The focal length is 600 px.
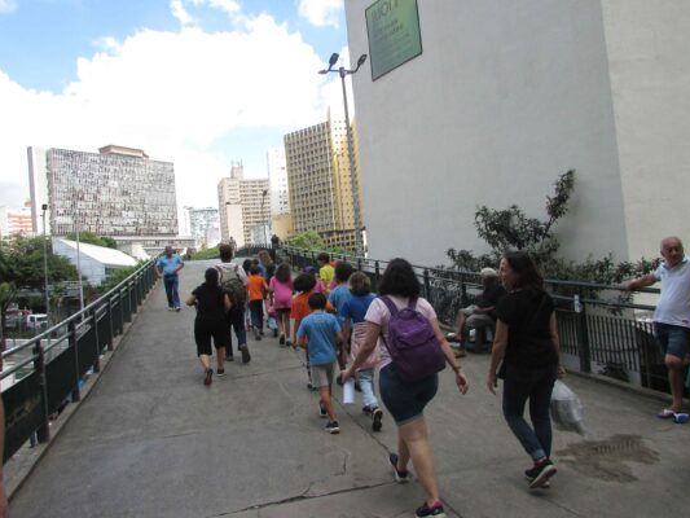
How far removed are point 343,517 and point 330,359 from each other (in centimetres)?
239

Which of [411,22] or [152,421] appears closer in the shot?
[152,421]

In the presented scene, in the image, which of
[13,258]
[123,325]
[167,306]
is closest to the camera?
[123,325]

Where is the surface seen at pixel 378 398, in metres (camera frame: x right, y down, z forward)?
(0.42, 1.72, 7.37)

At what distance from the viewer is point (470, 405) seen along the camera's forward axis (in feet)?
22.3

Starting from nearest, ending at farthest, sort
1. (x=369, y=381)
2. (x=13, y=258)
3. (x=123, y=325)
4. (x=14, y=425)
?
(x=14, y=425) → (x=369, y=381) → (x=123, y=325) → (x=13, y=258)

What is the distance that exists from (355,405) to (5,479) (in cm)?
361

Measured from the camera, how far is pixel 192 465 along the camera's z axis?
5357 millimetres

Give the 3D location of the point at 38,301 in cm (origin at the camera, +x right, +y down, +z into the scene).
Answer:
(-3413, 468, 6635)

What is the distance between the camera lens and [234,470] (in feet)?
16.9

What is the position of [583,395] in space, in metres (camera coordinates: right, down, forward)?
(2.82, 1.61, 7.04)

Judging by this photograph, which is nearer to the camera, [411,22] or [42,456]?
[42,456]

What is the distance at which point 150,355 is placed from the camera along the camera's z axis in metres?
10.9

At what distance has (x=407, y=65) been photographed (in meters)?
19.0

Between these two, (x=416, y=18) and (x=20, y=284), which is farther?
(x=20, y=284)

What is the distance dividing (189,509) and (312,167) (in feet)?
224

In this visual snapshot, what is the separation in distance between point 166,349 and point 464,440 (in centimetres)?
731

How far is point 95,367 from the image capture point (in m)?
9.61

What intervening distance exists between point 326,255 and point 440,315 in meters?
2.81

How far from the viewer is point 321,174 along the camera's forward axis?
70691 mm

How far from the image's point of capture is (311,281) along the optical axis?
776 centimetres

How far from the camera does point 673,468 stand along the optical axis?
15.3ft

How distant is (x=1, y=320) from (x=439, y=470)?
5057 centimetres
